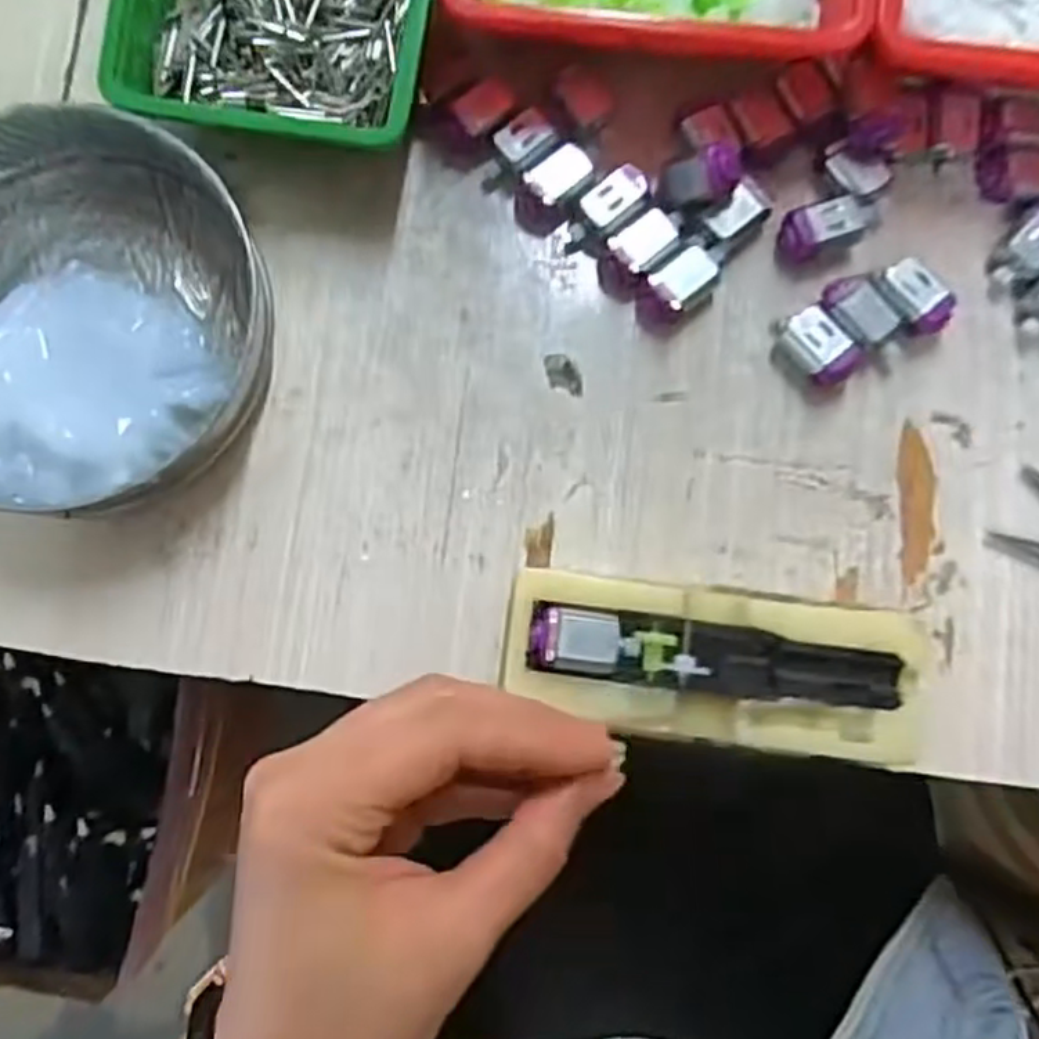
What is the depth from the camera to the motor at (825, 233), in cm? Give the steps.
Edges: (775, 248), (875, 217)
True size across the line of sight ≈ 3.9 cm
Size in pixels = √((875 - 775)² + (248 - 217)²) = 105 px
Focal length ≈ 910 px
Depth = focal length × true size / size in pixels = 910 × 3.9 / 105 = 33.8 cm
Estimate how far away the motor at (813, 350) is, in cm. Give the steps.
Edges: (784, 318), (846, 380)
True size across the line of sight ≈ 3.2 cm
Size in pixels = √((846 - 784)² + (380 - 318)²) = 88 px
Depth = focal length × true size / size in pixels = 910 × 3.2 / 88 = 33.1 cm
